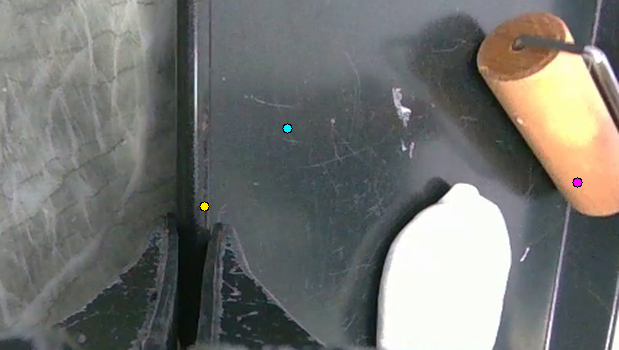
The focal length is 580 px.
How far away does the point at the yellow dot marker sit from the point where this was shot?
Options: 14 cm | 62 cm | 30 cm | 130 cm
14 cm
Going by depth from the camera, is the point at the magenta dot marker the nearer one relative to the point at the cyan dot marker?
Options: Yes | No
No
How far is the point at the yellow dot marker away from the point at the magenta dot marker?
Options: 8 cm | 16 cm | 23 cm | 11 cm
16 cm
